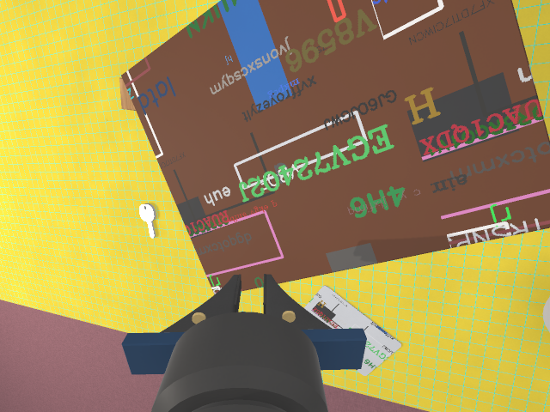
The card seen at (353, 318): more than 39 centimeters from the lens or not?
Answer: no
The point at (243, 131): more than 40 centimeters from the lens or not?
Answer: no
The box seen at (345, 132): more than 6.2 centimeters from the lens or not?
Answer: yes
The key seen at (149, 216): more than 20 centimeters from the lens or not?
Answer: yes
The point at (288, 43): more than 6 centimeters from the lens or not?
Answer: yes
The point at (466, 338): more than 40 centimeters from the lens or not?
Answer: no
